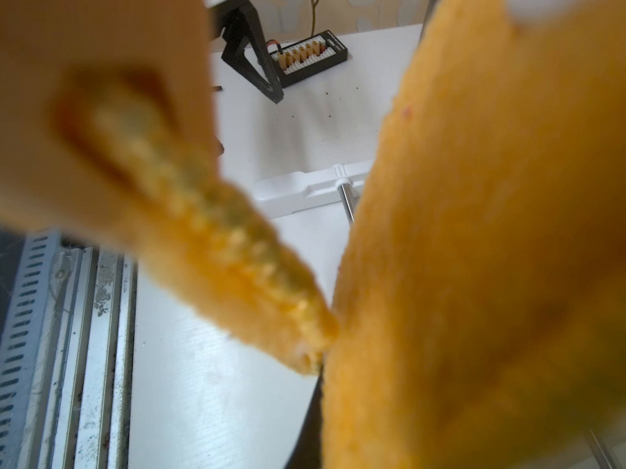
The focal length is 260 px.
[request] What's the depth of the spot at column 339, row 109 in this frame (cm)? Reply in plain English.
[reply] The spot at column 339, row 109 is at a depth of 44.7 centimeters.
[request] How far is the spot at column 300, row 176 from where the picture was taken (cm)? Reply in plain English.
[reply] The spot at column 300, row 176 appears at a camera distance of 34.7 centimeters.
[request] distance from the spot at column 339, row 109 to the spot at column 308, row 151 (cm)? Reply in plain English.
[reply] The direct distance between the spot at column 339, row 109 and the spot at column 308, row 151 works out to 10.1 centimeters.
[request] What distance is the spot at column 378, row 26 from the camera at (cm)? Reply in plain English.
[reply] The spot at column 378, row 26 sits 59.6 centimeters from the camera.
